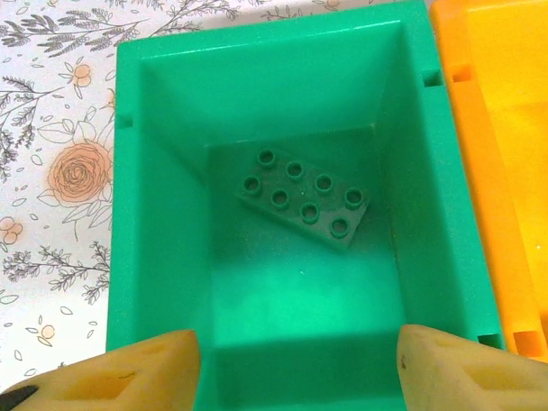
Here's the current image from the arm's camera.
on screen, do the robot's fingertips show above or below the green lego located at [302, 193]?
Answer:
Below.
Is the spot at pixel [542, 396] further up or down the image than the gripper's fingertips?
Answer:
Down.
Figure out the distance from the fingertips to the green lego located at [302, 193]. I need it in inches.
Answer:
3.8 in.
